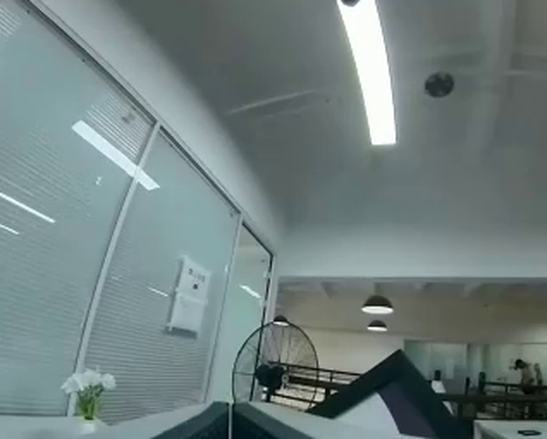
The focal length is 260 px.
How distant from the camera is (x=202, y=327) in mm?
1683

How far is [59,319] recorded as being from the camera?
78.8 centimetres

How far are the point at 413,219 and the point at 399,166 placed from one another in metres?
0.699

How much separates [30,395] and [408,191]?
3.863m

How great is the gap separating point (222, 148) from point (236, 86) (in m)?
0.808

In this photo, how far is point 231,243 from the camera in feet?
7.225

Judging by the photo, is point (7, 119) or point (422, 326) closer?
point (7, 119)

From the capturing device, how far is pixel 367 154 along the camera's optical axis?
314.3cm

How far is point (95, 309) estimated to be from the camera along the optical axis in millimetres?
946

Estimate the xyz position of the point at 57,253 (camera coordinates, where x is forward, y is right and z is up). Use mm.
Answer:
(844, -880, -103)

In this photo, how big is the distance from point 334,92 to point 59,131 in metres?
2.329

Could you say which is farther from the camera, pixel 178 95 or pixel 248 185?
pixel 248 185

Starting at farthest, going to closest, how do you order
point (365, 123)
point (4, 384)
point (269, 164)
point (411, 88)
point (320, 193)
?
point (320, 193), point (269, 164), point (365, 123), point (411, 88), point (4, 384)

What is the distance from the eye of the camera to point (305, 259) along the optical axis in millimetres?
3191

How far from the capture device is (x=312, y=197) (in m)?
3.641

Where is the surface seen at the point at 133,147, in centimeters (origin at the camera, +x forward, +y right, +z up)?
(131.6, -75.0, 42.7)

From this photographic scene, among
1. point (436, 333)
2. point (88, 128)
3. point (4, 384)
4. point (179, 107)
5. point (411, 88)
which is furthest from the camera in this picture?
point (436, 333)

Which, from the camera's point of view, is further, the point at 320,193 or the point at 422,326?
the point at 422,326

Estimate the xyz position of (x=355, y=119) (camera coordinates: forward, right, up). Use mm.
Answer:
(2742, 858, 1054)

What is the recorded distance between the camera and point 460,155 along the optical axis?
292.3 centimetres

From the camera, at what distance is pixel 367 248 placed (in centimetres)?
300.8

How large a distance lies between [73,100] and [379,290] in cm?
700.0

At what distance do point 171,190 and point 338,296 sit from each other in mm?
6057
